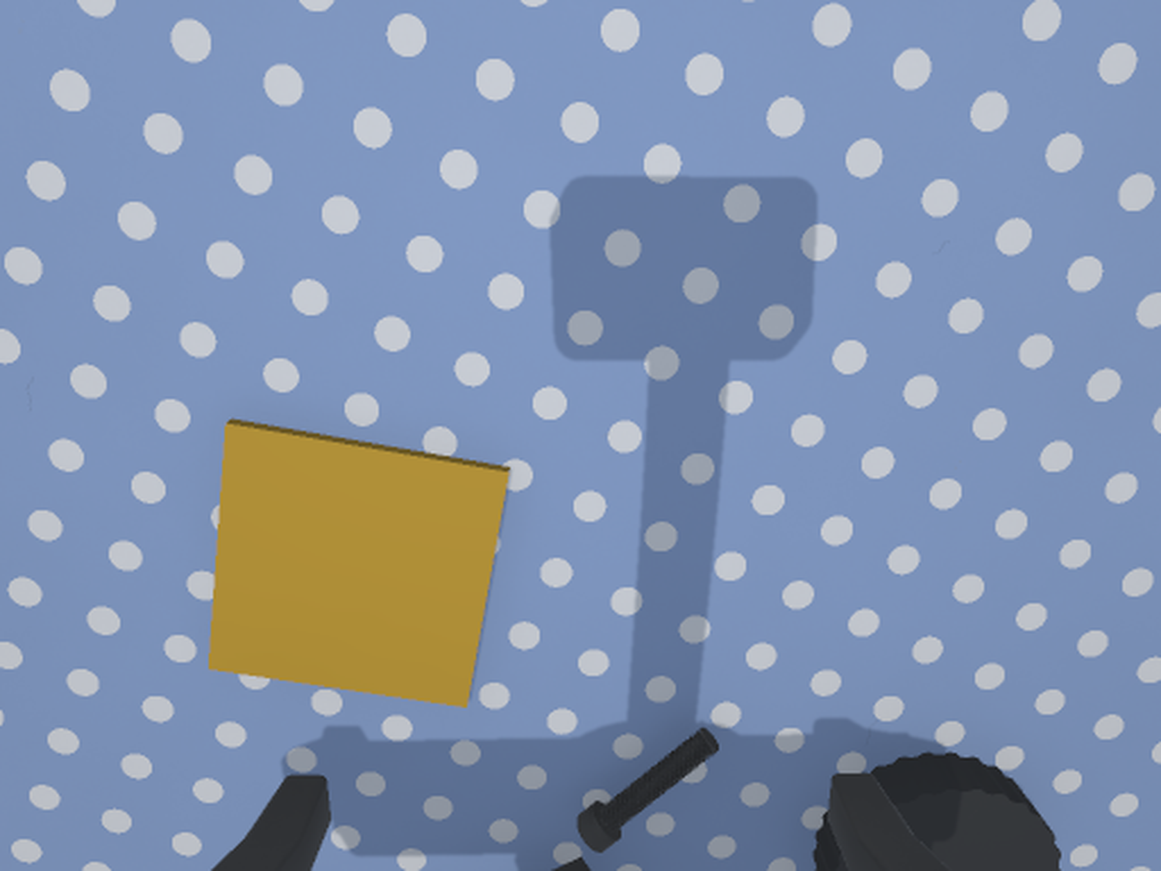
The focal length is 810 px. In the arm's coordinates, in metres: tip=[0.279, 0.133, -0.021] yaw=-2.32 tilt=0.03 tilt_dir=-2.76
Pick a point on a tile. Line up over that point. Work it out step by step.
Tile: at (352, 563)
Spot straight below the gripper: (577, 730)
Gap right in the image: about -0.044 m
Gap up in the image: about 0.043 m
Image right, in the arm's axes = (cos(yaw), sin(yaw)) = (cos(-2.32), sin(-2.32)) = (-0.681, -0.732)
Image up, in the arm's axes = (-sin(yaw), cos(yaw)) = (0.732, -0.681)
Move = gap right * image right + gap up * image up = -0.044 * (-0.681, -0.732) + 0.043 * (0.732, -0.681) = (0.061, 0.003) m
Goal = tip + move = (0.279, 0.133) + (0.061, 0.003) = (0.340, 0.136) m
Length of the move = sqrt(0.061^2 + 0.003^2) = 0.061 m
Lined up already (within 0.02 m)? 0.061 >= 0.02, so no
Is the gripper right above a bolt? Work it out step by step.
Bolt: at (642, 790)
Spot straight below the gripper: (577, 730)
Gap right in the image: about 0.014 m
Gap up in the image: about -0.011 m
Image right, in the arm's axes = (cos(yaw), sin(yaw)) = (cos(-2.32), sin(-2.32)) = (-0.681, -0.732)
Image up, in the arm's axes = (-sin(yaw), cos(yaw)) = (0.732, -0.681)
Move = gap right * image right + gap up * image up = 0.014 * (-0.681, -0.732) + (-0.011) * (0.732, -0.681) = (-0.018, -0.003) m
Goal = tip + move = (0.279, 0.133) + (-0.018, -0.003) = (0.261, 0.130) m
Length of the move = sqrt((-0.018)^2 + (-0.003)^2) = 0.018 m
Lined up (within 0.02 m)? 0.018 < 0.02, so yes
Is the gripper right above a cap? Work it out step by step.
Cap: at (958, 817)
Spot straight below the gripper: (577, 730)
Gap right in the image: about 0.082 m
Gap up in the image: about -0.016 m
Image right, in the arm's axes = (cos(yaw), sin(yaw)) = (cos(-2.32), sin(-2.32)) = (-0.681, -0.732)
Image up, in the arm's axes = (-sin(yaw), cos(yaw)) = (0.732, -0.681)
Move = gap right * image right + gap up * image up = 0.082 * (-0.681, -0.732) + (-0.016) * (0.732, -0.681) = (-0.068, -0.049) m
Goal = tip + move = (0.279, 0.133) + (-0.068, -0.049) = (0.211, 0.084) m
Length of the move = sqrt((-0.068)^2 + (-0.049)^2) = 0.084 m
Lined up (within 0.02 m)? 0.084 >= 0.02, so no
